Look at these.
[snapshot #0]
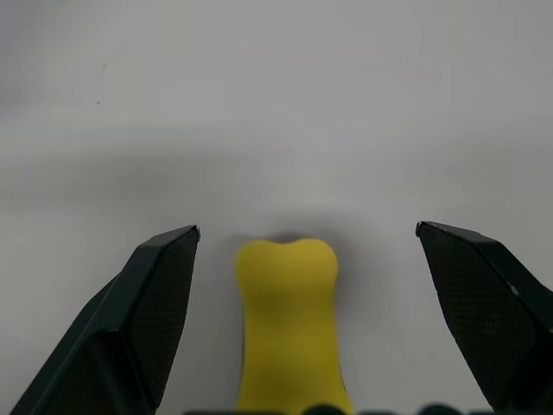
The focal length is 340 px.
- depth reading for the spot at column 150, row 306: 0.067 m
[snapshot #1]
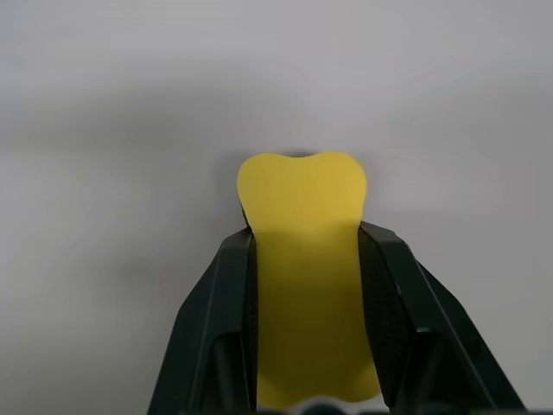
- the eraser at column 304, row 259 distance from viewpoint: 0.088 m
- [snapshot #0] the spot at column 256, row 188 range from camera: 0.146 m
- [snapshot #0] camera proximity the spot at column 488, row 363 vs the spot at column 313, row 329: the spot at column 488, row 363
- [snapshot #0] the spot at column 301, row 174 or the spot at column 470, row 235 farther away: the spot at column 301, row 174
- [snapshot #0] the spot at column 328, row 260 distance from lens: 0.124 m
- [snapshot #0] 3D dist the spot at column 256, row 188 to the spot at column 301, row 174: 0.021 m
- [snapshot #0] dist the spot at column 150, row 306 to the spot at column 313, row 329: 0.067 m
